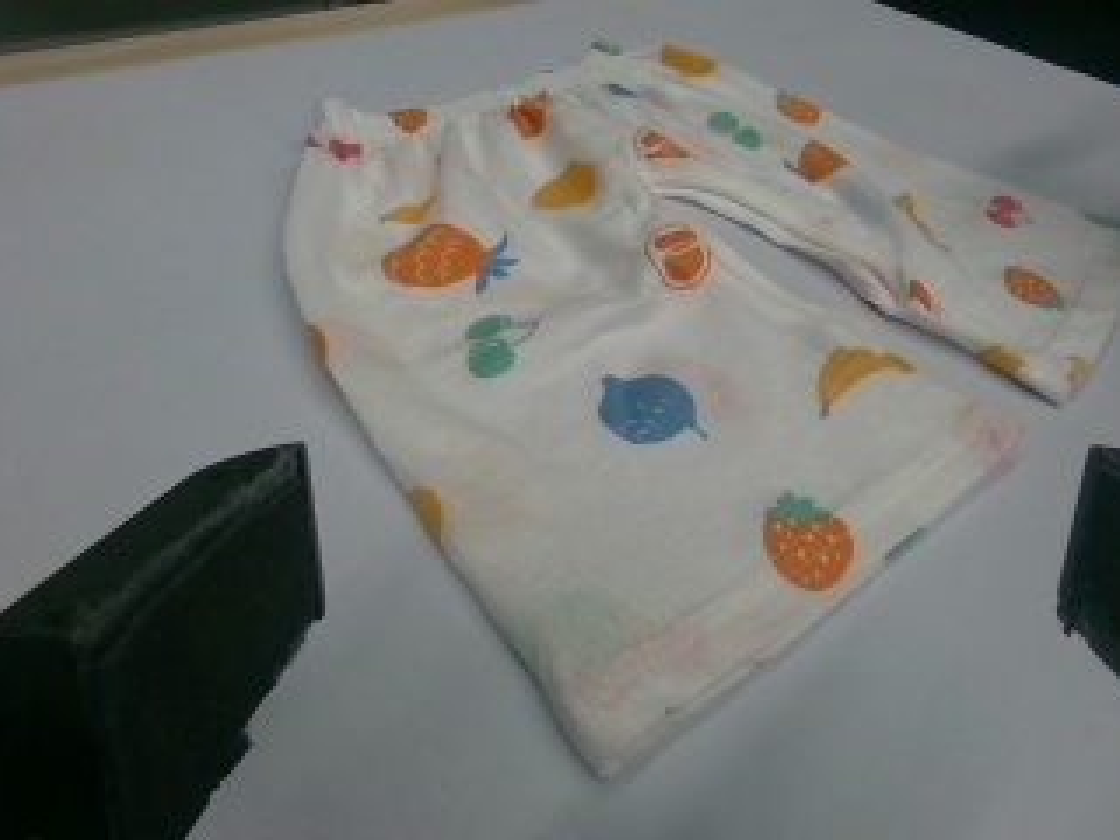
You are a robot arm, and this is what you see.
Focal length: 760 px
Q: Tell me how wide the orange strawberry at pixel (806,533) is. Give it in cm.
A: 2.3 cm
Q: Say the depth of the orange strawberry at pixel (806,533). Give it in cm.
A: 19.5 cm
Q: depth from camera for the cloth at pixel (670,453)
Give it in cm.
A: 21.0 cm
